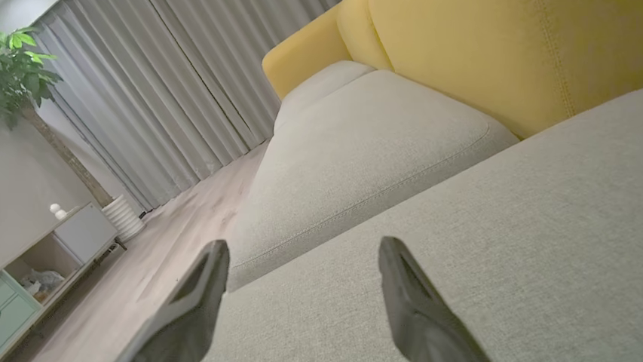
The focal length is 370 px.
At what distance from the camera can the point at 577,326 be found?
20.1 centimetres

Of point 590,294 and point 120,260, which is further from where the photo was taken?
point 120,260

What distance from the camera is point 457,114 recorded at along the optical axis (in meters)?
0.670

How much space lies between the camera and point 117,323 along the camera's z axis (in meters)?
1.636

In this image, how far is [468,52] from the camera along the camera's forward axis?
2.366 feet

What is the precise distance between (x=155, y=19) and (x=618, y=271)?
12.636 ft

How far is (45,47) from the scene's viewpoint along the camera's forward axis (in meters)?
3.387

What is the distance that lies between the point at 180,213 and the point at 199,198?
21.0cm

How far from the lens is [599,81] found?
0.517 meters

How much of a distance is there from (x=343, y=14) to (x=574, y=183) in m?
2.109

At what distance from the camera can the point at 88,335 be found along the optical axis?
1721 millimetres

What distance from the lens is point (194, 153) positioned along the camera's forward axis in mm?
3747

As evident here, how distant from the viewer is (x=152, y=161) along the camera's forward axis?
12.317 feet

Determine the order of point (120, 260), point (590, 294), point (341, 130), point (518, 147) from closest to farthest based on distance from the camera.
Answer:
point (590, 294)
point (518, 147)
point (341, 130)
point (120, 260)

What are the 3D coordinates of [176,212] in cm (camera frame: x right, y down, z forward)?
(-123.6, 26.6, 309.2)

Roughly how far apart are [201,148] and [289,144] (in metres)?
2.873

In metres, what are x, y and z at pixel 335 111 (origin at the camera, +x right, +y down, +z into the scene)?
(0.041, -0.203, 1.138)

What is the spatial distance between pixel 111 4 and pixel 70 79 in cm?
82.0

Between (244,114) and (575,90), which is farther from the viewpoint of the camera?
(244,114)

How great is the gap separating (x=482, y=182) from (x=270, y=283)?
25.9 centimetres

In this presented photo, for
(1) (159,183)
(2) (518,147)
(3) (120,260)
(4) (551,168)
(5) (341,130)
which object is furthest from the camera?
(1) (159,183)

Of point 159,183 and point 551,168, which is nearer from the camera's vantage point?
point 551,168

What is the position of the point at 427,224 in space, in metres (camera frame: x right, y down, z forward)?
(0.102, 0.043, 0.364)
